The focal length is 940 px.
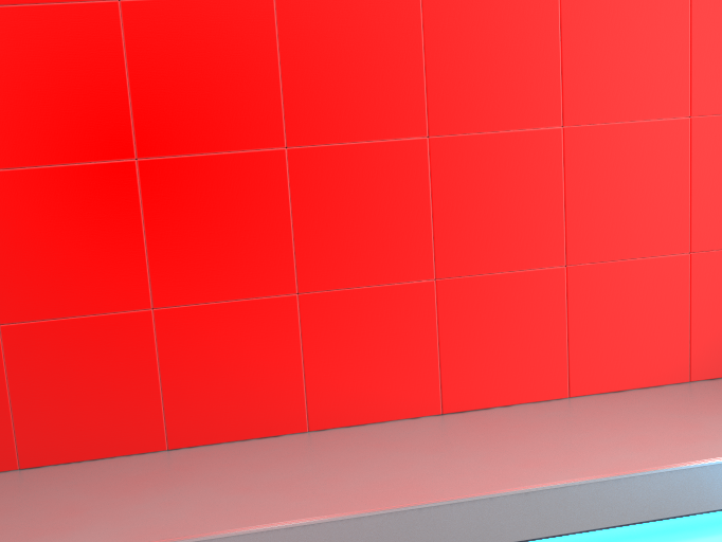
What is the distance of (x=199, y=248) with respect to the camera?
3.15 meters

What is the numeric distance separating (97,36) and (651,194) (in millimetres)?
2031

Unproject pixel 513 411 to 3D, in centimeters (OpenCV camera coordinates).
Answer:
(56, 51, 343)

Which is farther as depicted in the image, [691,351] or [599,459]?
[691,351]

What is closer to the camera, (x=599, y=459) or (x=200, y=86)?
(x=599, y=459)

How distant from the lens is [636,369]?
3606 millimetres

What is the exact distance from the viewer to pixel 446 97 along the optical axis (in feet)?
10.8

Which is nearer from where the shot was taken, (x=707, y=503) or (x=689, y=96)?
(x=707, y=503)

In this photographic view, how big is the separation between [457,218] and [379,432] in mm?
803

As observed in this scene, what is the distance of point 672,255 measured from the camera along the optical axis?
3587mm

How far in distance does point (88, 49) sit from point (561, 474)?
197 centimetres

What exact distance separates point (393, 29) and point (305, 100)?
1.26ft

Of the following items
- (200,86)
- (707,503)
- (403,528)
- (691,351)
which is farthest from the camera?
(691,351)

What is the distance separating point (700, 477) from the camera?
279 centimetres

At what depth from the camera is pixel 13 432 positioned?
306cm

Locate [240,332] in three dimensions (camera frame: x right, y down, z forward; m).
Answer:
(-0.41, 0.21, 3.22)

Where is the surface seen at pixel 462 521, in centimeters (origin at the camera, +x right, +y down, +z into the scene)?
(28, 70, 262)

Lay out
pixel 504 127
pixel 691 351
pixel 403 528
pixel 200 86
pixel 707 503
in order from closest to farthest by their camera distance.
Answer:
pixel 403 528
pixel 707 503
pixel 200 86
pixel 504 127
pixel 691 351

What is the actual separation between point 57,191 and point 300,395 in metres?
1.08

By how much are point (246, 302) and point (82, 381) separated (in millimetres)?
614

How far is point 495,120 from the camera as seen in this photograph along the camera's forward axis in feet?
11.0

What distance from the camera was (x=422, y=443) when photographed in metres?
3.13

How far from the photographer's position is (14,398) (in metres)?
3.05
